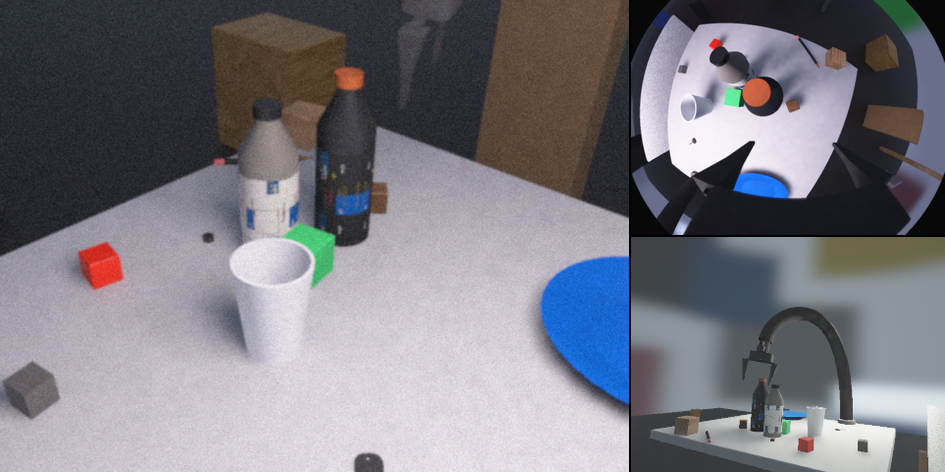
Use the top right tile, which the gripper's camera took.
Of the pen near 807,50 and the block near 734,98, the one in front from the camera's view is the block.
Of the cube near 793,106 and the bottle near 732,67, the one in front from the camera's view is the bottle.
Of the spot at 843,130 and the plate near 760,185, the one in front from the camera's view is the plate near 760,185.
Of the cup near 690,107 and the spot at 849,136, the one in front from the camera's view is the cup near 690,107.
